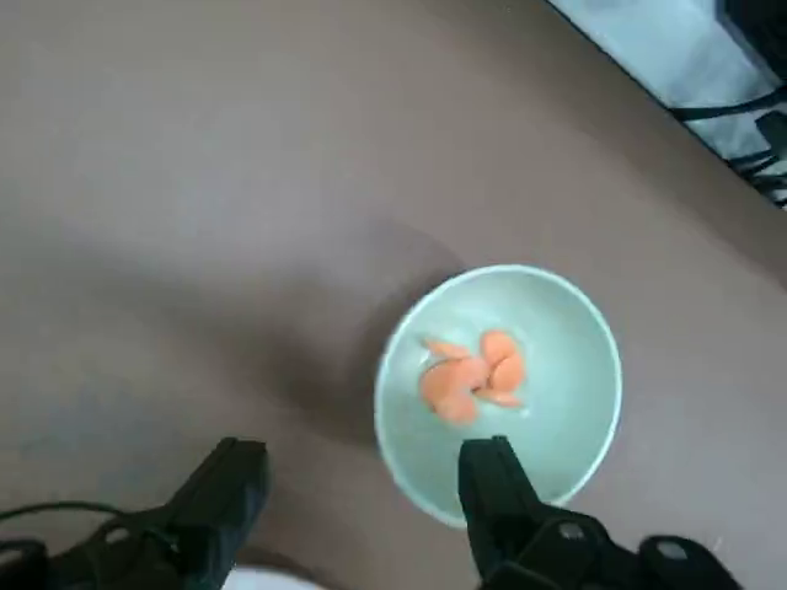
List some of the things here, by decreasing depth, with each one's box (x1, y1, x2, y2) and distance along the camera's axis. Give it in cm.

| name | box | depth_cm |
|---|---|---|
| orange carrot slice | [489, 354, 525, 391] | 25.6 |
| orange carrot slice | [473, 388, 523, 408] | 25.6 |
| orange carrot slice | [434, 392, 478, 425] | 25.6 |
| orange carrot slice | [454, 356, 489, 390] | 25.6 |
| orange carrot slice | [481, 329, 518, 368] | 25.6 |
| orange carrot slice | [419, 361, 461, 408] | 25.3 |
| orange carrot slice | [423, 339, 472, 359] | 25.3 |
| light green bowl | [375, 266, 622, 527] | 24.0 |

